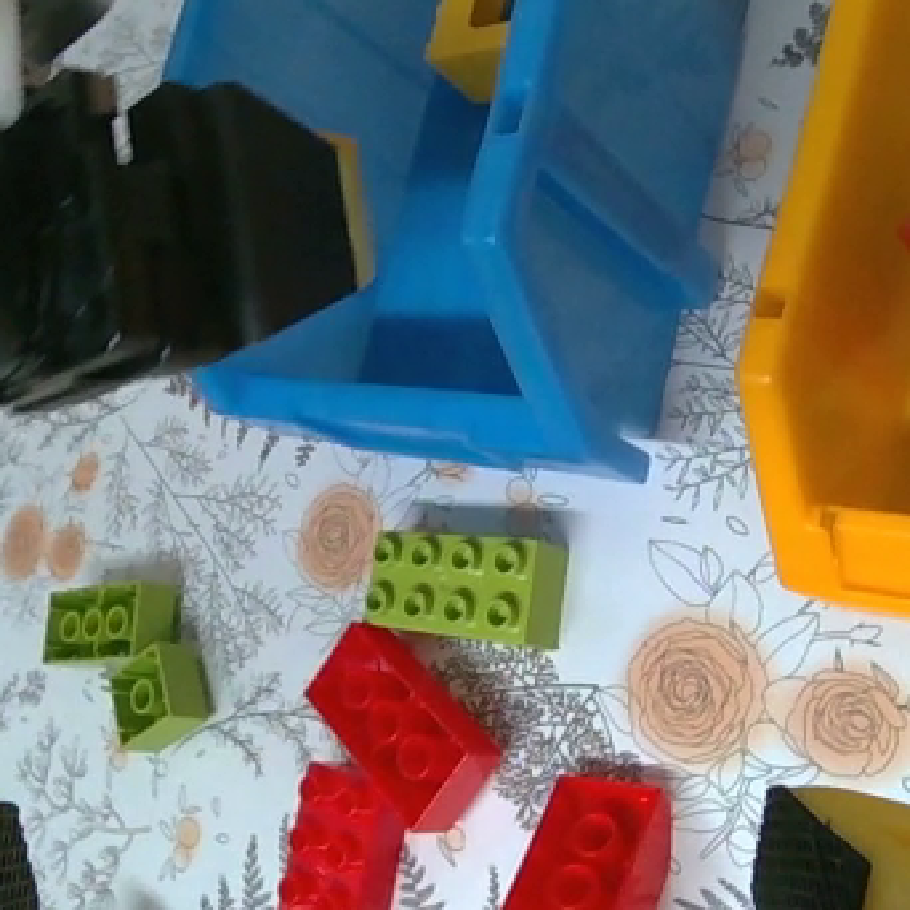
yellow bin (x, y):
[852, 421]
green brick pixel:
[466, 586]
